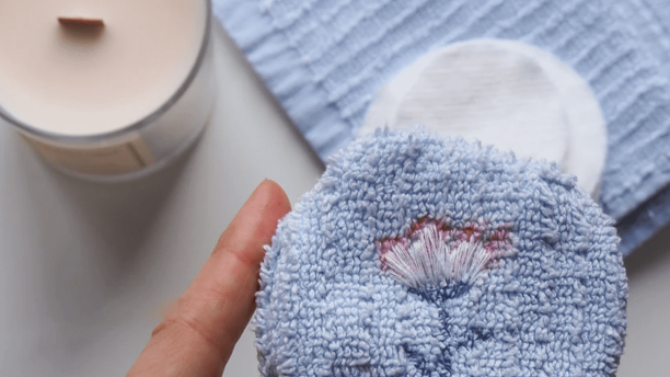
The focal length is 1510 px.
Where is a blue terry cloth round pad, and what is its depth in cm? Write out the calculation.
Location: (443, 310)
Edge pixels: (268, 256), (614, 365)
Size in pixels = √((614 - 268)² + (365 - 256)²) = 363 px
Actual size ≈ 8.4 cm
Depth = focal length · actual size / size in pixels = 1510 · 8.4 / 363 = 34.9 cm
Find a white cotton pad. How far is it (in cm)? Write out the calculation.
Location: (501, 104)
Edge pixels: (392, 79), (604, 129)
Size in pixels = √((604 - 392)² + (129 - 79)²) = 218 px
Actual size ≈ 6.2 cm
Depth = focal length · actual size / size in pixels = 1510 · 6.2 / 218 = 42.9 cm
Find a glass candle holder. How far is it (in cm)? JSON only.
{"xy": [87, 31], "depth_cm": 40.9}
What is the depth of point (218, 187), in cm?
44.8
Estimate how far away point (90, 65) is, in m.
0.411
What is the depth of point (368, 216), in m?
0.349
